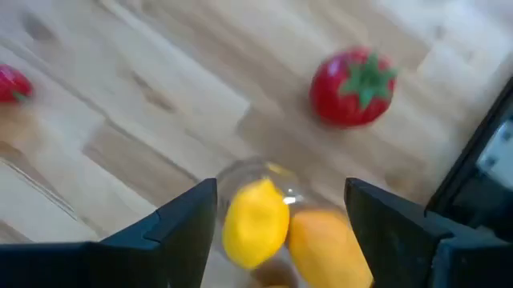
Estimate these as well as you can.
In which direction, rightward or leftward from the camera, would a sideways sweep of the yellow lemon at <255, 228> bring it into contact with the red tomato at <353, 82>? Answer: rightward
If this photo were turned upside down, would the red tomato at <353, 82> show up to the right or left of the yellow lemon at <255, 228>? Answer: left
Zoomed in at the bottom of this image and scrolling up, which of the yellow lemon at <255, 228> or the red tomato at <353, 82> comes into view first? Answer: the yellow lemon
